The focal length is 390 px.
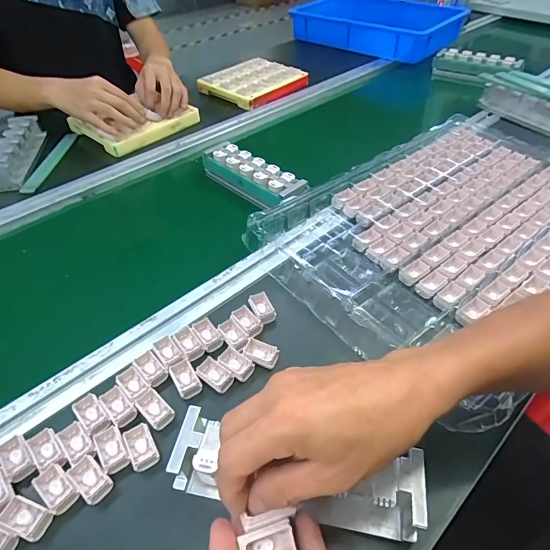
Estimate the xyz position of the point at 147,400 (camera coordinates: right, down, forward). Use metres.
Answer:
(-0.122, 0.120, 0.368)

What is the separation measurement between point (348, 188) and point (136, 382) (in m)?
0.39

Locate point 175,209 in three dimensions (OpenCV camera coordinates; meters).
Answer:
(-0.186, -0.123, 0.725)

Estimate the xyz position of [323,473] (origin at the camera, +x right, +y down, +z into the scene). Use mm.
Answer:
(28, 114, 222)

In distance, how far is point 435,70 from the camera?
990 millimetres

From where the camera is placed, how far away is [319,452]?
0.22m

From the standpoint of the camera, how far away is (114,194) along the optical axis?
65.7 centimetres

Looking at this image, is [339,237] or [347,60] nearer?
[339,237]

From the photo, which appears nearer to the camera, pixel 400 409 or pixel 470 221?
pixel 400 409

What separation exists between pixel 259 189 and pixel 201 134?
25.1 cm

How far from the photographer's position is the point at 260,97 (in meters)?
0.83

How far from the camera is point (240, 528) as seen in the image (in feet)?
0.80

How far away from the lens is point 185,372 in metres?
0.39

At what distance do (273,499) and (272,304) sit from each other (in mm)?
242

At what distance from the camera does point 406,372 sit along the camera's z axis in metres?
0.24

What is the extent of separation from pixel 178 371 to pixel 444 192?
0.45 m

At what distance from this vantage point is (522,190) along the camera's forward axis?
577 millimetres

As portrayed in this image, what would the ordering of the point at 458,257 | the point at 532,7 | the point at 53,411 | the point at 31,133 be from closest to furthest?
the point at 53,411 → the point at 458,257 → the point at 31,133 → the point at 532,7

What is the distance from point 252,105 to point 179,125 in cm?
17.1

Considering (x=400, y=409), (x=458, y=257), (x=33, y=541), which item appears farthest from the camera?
(x=458, y=257)

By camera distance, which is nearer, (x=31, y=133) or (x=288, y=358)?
(x=288, y=358)

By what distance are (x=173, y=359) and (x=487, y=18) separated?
1535 millimetres

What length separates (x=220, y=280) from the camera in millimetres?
481
